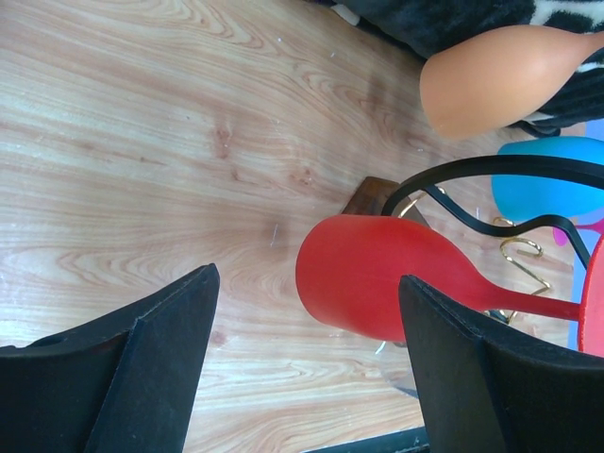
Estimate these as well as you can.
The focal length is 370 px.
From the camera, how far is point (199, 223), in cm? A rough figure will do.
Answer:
31cm
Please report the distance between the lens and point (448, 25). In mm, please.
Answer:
320mm
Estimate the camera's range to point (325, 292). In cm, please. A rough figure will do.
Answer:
22cm
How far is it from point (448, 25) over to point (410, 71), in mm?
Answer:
136mm
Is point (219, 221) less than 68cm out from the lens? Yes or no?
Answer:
yes
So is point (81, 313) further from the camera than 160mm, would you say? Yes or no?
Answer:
yes
